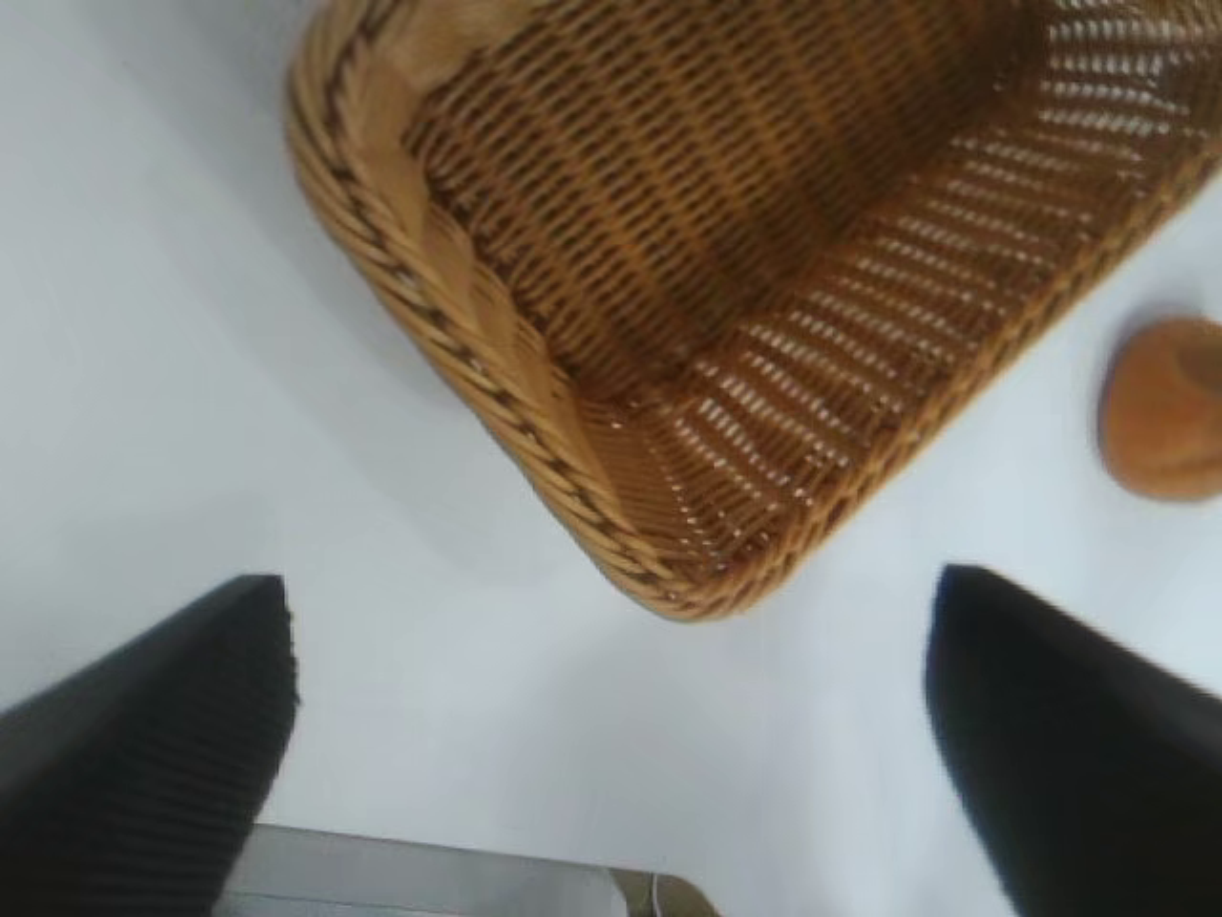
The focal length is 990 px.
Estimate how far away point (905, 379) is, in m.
0.319
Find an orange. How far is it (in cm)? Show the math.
Location: (1163, 407)
Opposite edges: (1158, 312), (1158, 499)
Size in the image = 499 - 312 = 187 px
True size: about 9.6 cm
Depth = focal length * true size / size in the image = 990 * 9.6 / 187 = 50.8 cm
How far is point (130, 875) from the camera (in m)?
0.086
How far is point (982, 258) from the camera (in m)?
0.341
